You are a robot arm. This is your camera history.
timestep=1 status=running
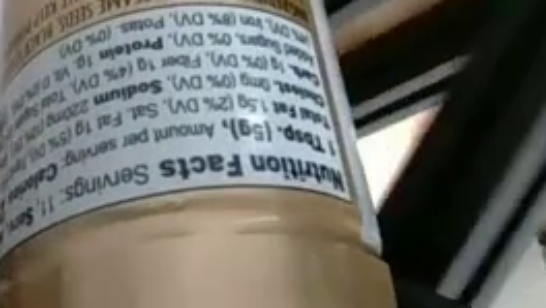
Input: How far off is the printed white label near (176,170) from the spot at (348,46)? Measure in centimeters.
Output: Best guess: 14.4cm.
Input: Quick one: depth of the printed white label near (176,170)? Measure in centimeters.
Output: About 8.4cm from the camera.
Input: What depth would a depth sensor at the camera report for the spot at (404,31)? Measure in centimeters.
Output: 21.5cm or so.
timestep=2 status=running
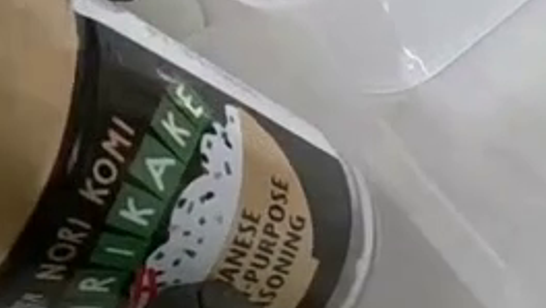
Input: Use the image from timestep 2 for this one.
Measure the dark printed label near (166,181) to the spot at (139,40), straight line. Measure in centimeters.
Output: That's roughly 2.4cm.
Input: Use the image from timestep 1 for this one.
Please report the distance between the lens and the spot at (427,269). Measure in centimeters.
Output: Maybe 14.8cm.
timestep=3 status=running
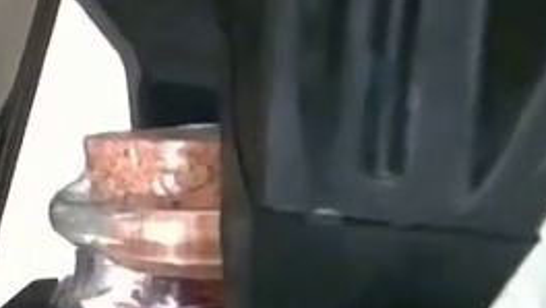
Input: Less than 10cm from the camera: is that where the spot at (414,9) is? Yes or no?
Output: yes
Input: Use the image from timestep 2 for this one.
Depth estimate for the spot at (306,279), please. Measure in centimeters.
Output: It's about 12.8cm away.
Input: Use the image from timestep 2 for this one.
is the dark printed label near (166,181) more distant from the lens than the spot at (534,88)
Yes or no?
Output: no
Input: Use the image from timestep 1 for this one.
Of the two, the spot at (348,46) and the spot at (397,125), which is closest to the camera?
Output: The spot at (348,46).
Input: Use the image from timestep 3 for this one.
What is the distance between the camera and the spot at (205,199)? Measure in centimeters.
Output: Roughly 7.4cm.
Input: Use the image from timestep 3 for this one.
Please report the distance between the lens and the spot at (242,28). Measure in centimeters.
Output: Close to 5.7cm.
